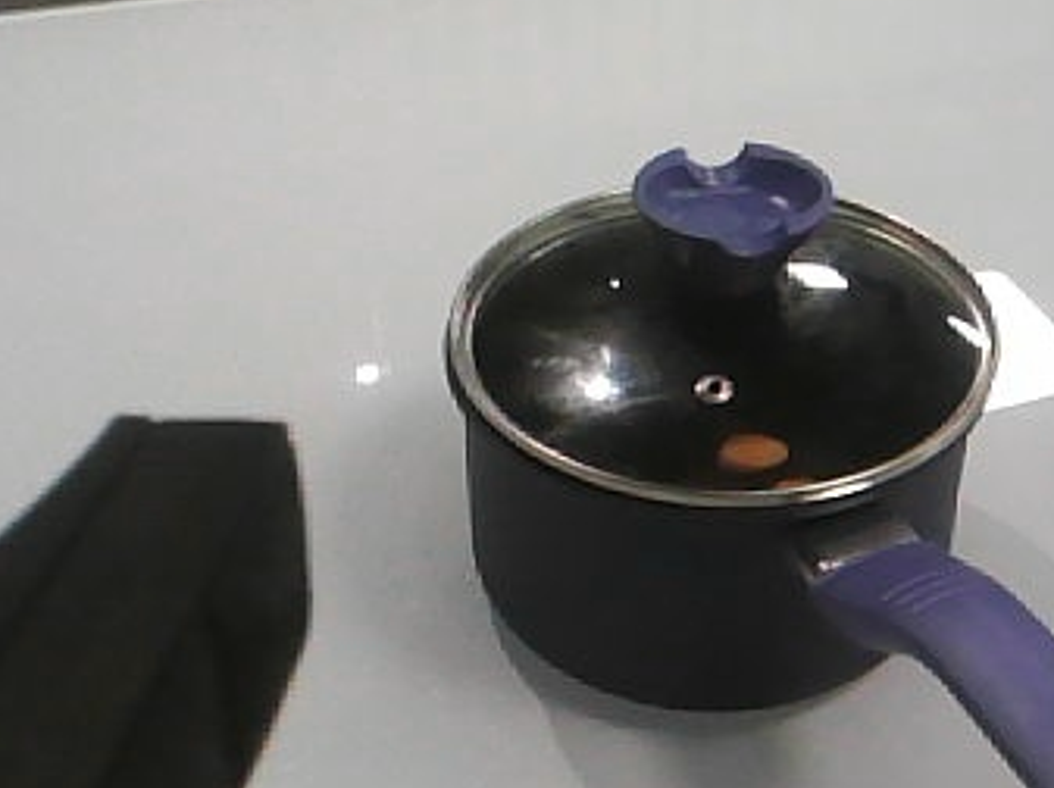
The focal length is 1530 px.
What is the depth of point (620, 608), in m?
0.44
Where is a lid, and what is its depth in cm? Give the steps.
Position in the image: (714, 336)
Edge pixels: (451, 325), (989, 325)
Size in the image = 989 - 451 = 538 px
Physical size ≈ 16.9 cm
Depth = focal length * physical size / size in the image = 1530 * 16.9 / 538 = 48.1 cm
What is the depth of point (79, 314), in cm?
62.4
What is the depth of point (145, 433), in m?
0.11
